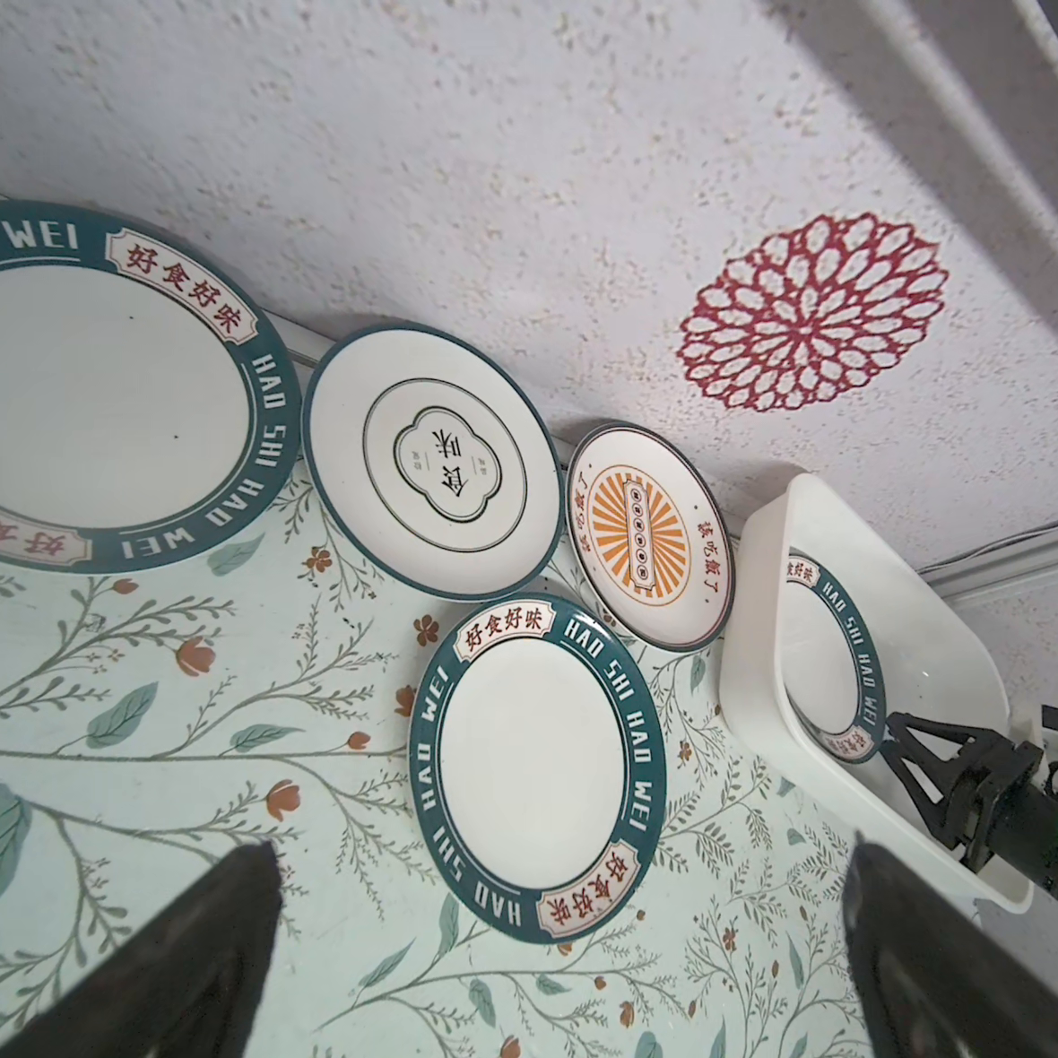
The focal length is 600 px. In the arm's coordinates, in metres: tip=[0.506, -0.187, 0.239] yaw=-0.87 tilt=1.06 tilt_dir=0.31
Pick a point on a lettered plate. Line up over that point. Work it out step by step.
Lettered plate: pixel (534, 749)
Spot straight below the gripper: (250, 873)
Offset right in the picture ≈ 0.148 m
Offset up in the picture ≈ 0.062 m
Picture right, in the arm's axes = (cos(yaw), sin(yaw)) = (cos(-0.87), sin(-0.87)) = (0.645, -0.764)
Picture up, in the arm's axes = (-sin(yaw), cos(yaw)) = (0.764, 0.645)
Move = offset right × picture right + offset up × picture up = 0.148 × (0.645, -0.764) + 0.062 × (0.764, 0.645) = (0.143, -0.073) m
Target = tip + move = (0.506, -0.187) + (0.143, -0.073) = (0.649, -0.260) m
Length of the move = √(0.143² + (-0.073)²) = 0.161 m
Lined up already (within 0.02 m)? 0.161 ≥ 0.02, so no
